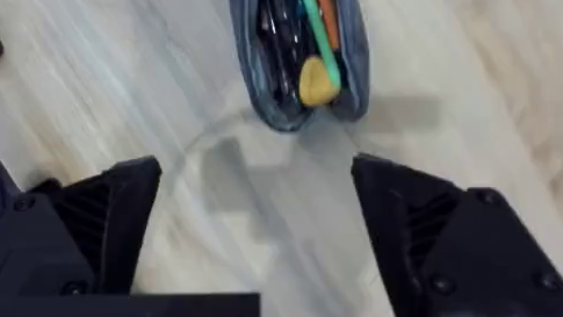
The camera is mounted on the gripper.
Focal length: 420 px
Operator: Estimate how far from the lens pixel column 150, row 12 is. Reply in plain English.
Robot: Around 38.9 centimetres.
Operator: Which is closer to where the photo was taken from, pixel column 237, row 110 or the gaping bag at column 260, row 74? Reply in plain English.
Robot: It looks like the gaping bag at column 260, row 74 is nearer.
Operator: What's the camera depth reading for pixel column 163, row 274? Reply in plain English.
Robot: I'd say 43.7 centimetres.
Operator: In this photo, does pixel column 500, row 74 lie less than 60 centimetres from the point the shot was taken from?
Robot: yes
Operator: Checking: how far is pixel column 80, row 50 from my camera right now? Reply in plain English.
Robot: The depth is 39.6 centimetres.
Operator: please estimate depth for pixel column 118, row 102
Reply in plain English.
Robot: About 40.5 centimetres from the camera.
